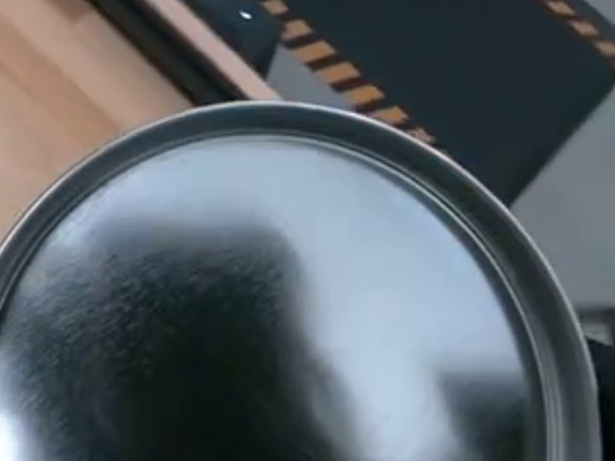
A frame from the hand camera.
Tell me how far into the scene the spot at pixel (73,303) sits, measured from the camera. 7.0 centimetres
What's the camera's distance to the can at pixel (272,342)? 7.3 centimetres
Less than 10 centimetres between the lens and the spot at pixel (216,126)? Yes
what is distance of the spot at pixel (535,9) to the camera 150.5 centimetres
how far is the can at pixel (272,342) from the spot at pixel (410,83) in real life 137.1 centimetres
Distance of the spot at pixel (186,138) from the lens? 7.6 centimetres
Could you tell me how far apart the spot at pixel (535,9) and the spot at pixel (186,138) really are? 158.0 centimetres
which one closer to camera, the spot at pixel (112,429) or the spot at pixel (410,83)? The spot at pixel (112,429)
